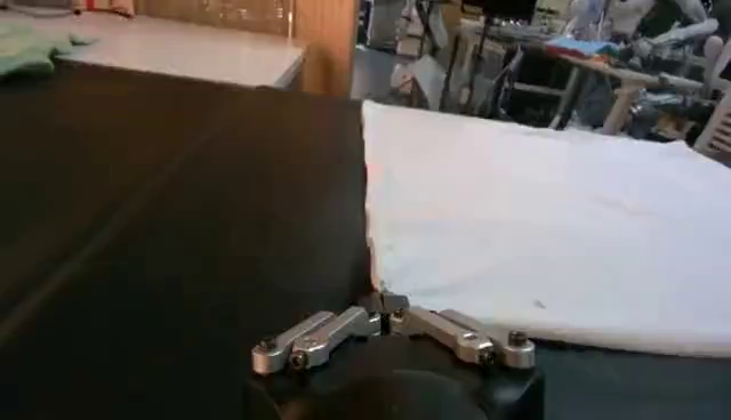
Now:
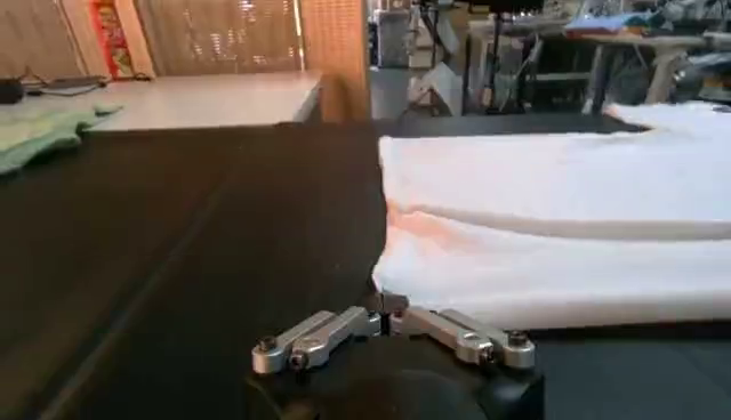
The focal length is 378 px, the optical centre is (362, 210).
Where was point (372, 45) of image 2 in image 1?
[363, 23]
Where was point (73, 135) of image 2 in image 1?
[47, 60]
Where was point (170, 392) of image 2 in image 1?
[140, 297]
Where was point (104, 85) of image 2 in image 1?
[79, 12]
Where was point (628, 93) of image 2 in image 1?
[593, 116]
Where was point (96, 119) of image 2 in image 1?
[71, 48]
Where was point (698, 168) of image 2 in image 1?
[612, 187]
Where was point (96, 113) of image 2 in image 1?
[71, 42]
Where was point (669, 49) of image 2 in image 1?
[631, 83]
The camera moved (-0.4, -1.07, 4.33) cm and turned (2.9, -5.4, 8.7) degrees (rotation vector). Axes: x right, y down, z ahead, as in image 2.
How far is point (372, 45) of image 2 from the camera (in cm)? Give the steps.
Same point in image 1: (363, 23)
Lens distortion: small
With the camera's turn undone = (363, 23) rotated by (-2.9, 5.4, -8.7) degrees = (372, 45)
Disparity in x = 372 - 372 = 0 px, too small to triangulate
Depth ≈ 638.9 cm
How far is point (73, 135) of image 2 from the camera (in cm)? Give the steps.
Same point in image 1: (47, 60)
Lens distortion: small
With the camera's turn undone = (47, 60) rotated by (-2.9, 5.4, -8.7) degrees = (91, 134)
Disparity in x = 91 - 73 = 18 px
Pixels from centre = 91 - 362 = -271 px
Depth = (focal length × move right - pixels from centre × move ahead) / disparity = (378 × (-0.4) - (-271) × 4.33) / 18 = (-151.2 - (-1173.43)) / 18 = 1022.23 / 18 = 56.8 cm
